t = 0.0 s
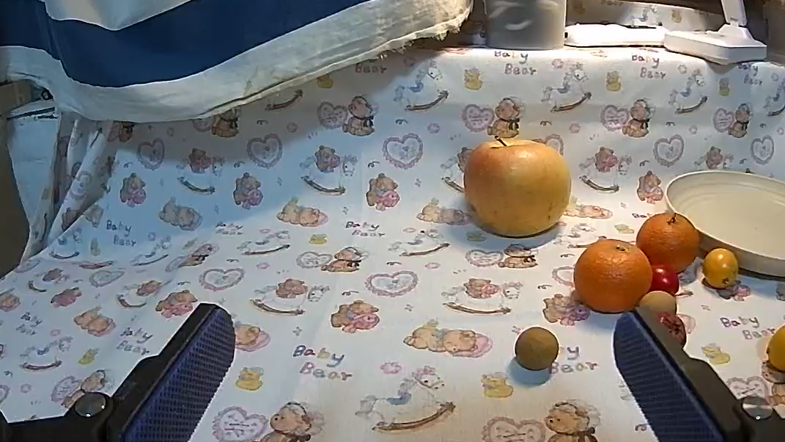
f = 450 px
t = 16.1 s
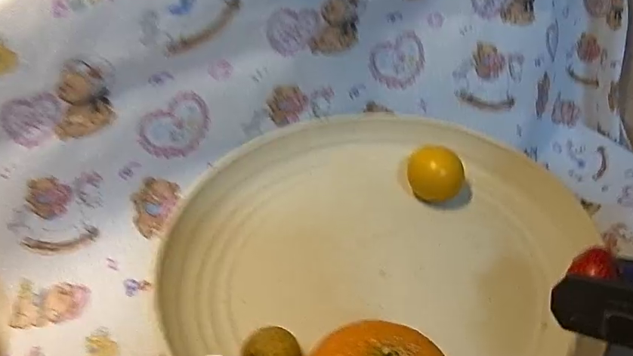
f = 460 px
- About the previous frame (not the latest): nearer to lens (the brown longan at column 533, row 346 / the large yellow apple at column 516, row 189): the brown longan
